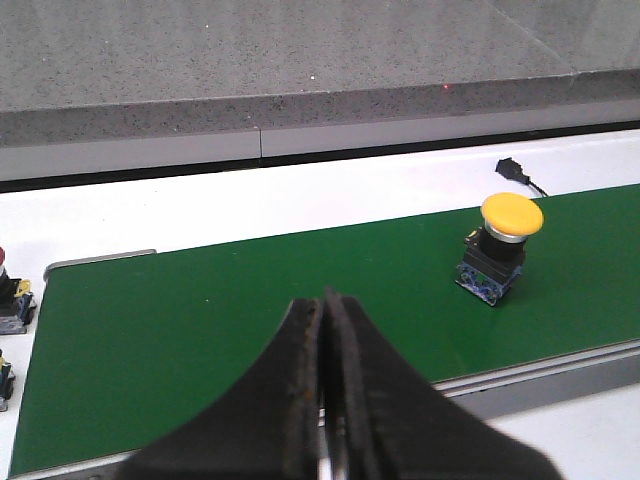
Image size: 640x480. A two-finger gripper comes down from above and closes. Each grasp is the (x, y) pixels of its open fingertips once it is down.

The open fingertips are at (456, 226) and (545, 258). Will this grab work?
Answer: Yes

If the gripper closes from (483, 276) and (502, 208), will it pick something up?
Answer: Yes

